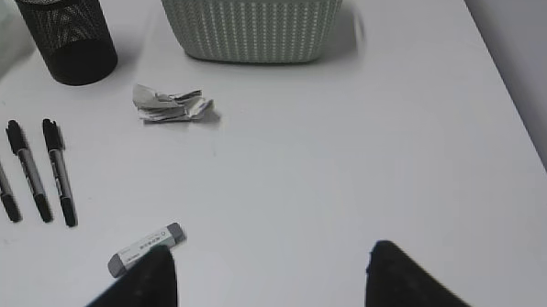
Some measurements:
Operator: Estimate the distance from the fingertips to the basket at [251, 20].
A. 39.9cm
B. 11.3cm
C. 21.2cm
D. 6.0cm
Robot: A
